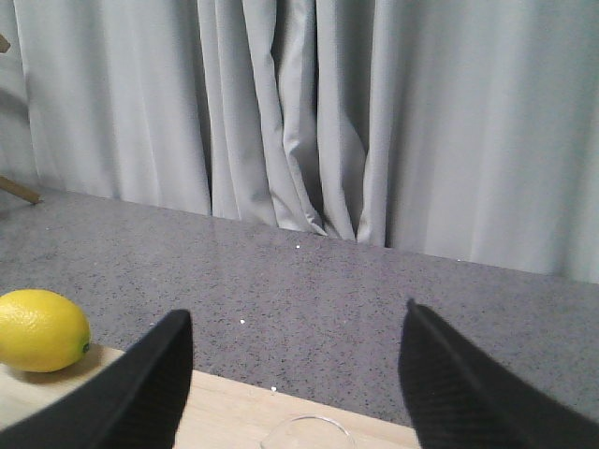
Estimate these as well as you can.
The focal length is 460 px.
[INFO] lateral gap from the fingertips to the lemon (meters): 0.198 to the left
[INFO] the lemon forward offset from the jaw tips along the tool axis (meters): 0.209
